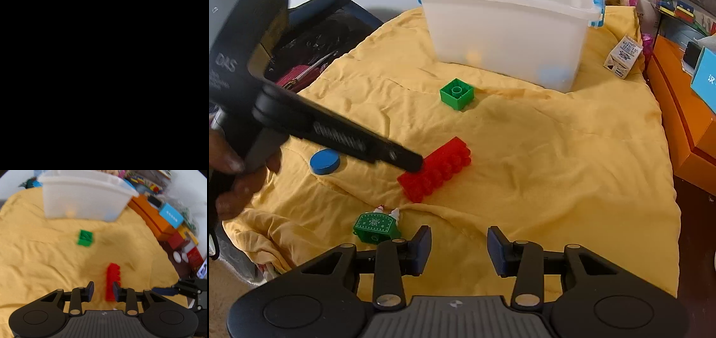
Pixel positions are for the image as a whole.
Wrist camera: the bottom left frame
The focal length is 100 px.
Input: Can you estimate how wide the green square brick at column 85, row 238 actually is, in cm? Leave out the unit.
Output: 3.4
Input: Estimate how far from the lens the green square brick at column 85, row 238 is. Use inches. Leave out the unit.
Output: 8.2
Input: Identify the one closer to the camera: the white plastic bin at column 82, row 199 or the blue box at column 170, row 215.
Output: white plastic bin
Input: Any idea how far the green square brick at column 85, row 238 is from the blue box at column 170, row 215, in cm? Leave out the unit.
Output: 34.1
